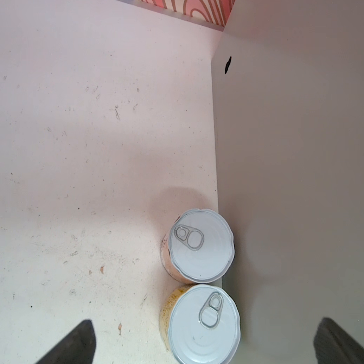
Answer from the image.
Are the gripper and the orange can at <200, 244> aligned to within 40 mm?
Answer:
no
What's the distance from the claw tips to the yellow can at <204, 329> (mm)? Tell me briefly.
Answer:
The yellow can at <204, 329> sits 151 mm from the gripper's fingertips.
